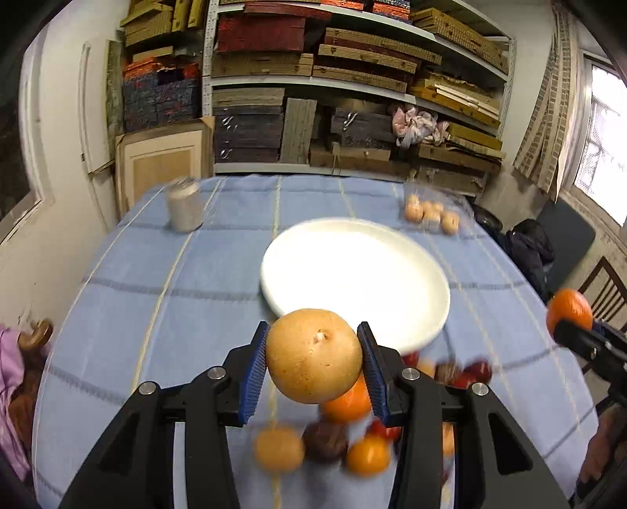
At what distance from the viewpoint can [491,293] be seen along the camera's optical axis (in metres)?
0.36

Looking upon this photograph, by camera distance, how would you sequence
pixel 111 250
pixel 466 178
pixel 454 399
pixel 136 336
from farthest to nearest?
pixel 466 178 → pixel 111 250 → pixel 136 336 → pixel 454 399

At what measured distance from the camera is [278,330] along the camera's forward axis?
100 millimetres

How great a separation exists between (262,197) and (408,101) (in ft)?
3.85

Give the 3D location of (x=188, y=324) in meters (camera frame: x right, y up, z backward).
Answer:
(-0.154, -0.071, -0.259)

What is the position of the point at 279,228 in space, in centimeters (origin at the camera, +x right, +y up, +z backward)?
(-6.5, 7.0, -43.3)

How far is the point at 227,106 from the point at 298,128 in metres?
0.42

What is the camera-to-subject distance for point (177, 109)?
100.5 cm

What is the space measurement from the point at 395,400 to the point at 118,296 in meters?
0.37

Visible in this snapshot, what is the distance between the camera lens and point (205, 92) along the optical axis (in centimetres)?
94.5

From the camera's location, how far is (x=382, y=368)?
85mm

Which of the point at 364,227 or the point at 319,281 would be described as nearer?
the point at 319,281

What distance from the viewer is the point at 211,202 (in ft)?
1.59

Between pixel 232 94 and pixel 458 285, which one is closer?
pixel 458 285

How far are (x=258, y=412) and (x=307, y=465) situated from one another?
0.231 feet

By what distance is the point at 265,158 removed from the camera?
126.8 centimetres

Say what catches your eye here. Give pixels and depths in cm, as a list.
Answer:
- table (129, 298): 26.6 cm
- wide white ceramic plate (353, 274): 35.4 cm

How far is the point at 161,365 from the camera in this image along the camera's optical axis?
212 mm
